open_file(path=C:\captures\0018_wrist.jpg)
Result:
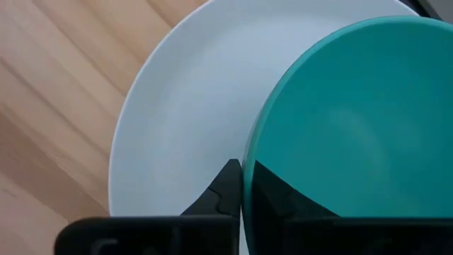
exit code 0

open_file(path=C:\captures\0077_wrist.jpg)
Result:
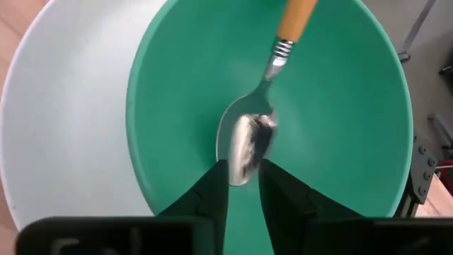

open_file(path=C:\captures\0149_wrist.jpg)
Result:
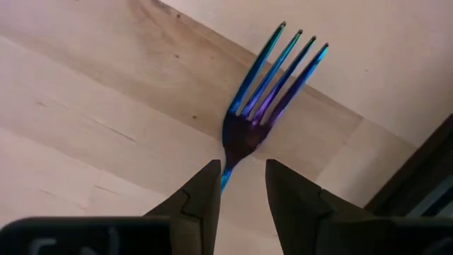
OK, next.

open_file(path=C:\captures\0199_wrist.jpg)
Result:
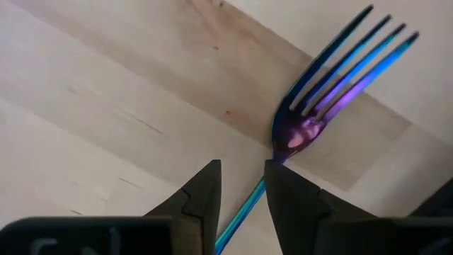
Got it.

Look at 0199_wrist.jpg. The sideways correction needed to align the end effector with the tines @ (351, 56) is forty-three millimetres to the right.
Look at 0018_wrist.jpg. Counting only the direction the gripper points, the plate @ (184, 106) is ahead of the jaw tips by fifty-seven millimetres.
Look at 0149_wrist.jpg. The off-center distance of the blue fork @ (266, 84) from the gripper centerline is eight millimetres to the right.
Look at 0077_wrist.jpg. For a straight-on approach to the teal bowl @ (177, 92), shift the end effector thirty-six millimetres to the left and thirty-one millimetres up.
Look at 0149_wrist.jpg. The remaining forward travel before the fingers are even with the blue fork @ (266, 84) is nine millimetres.
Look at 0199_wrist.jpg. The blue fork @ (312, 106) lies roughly forty-one millimetres from the fingertips.
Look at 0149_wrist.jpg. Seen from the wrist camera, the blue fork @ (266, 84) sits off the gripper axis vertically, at thirty-eight millimetres up.
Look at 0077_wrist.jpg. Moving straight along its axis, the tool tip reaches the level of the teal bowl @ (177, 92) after twenty-five millimetres.
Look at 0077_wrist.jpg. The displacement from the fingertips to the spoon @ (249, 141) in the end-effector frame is one millimetre to the right, ten millimetres up and seven millimetres forward.
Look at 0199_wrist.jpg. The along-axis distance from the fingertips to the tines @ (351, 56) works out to five millimetres.
